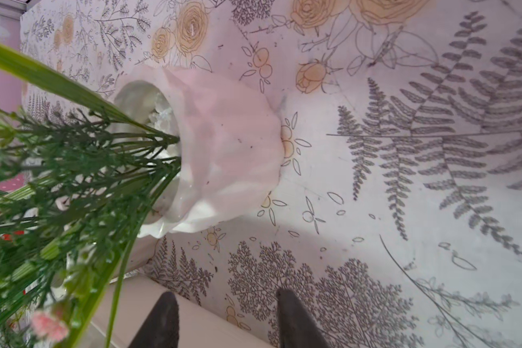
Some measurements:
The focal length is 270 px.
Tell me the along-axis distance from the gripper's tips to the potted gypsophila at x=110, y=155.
That'd be 4.5 cm.
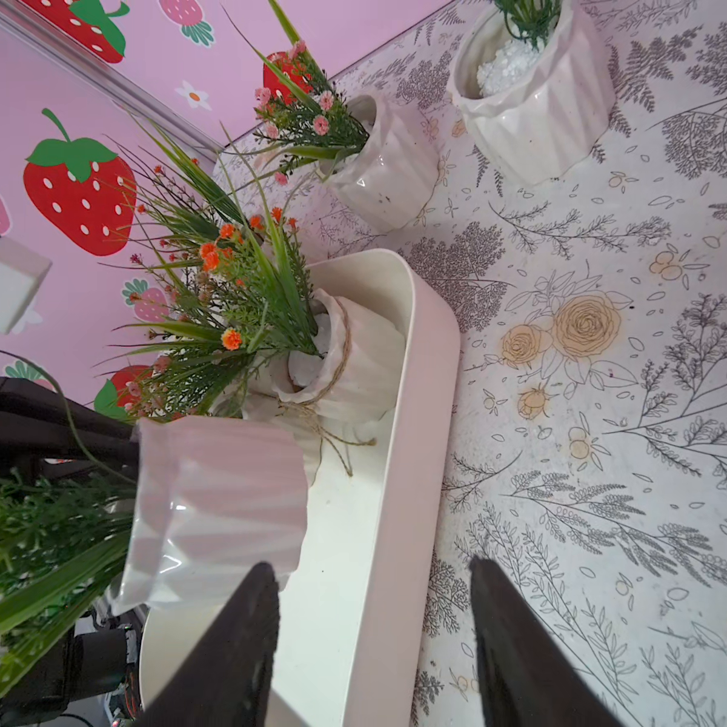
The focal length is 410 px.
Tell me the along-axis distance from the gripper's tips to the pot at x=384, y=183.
That'd be 31.3 cm.
